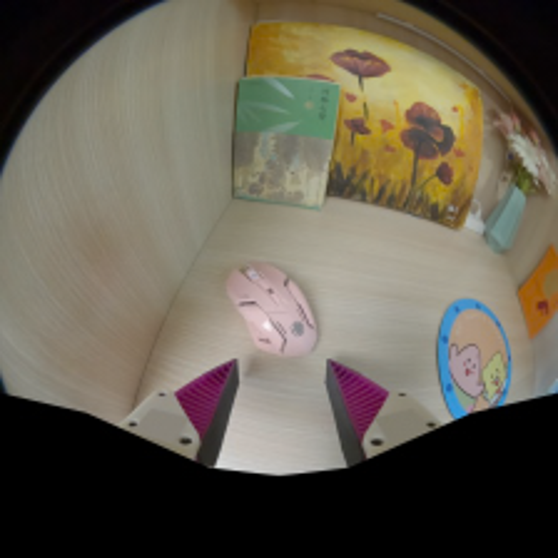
### Which way does the flower painting at (409,135) slide in the picture if it's pulled away from the green book at (285,125), right or left?
1: left 2: right
2

### A horizontal scan of the image sees the green book at (285,125) before the flower painting at (409,135). At which edge, left or right, does the scan finish?
1: right 2: left
1

